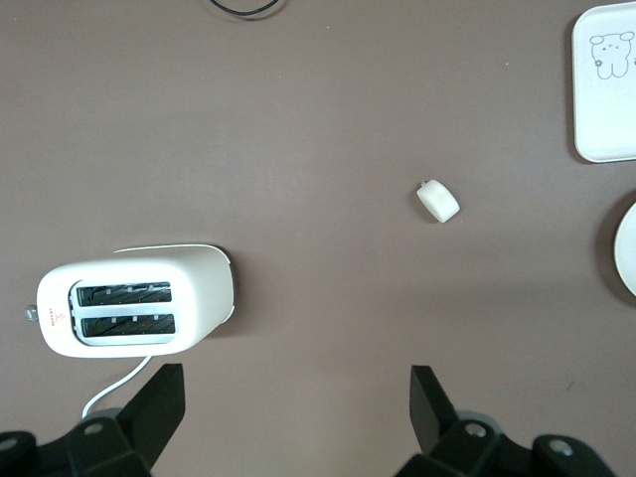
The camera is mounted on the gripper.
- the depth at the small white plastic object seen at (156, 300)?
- 51.6 centimetres
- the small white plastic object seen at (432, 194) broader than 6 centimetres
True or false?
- false
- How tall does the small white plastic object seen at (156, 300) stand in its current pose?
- 16.4 centimetres
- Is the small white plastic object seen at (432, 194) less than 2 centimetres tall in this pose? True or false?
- false
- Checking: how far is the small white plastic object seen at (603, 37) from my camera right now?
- 55.8 centimetres
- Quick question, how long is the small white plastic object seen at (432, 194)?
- 6.6 centimetres
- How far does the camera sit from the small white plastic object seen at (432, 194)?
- 56.6 centimetres
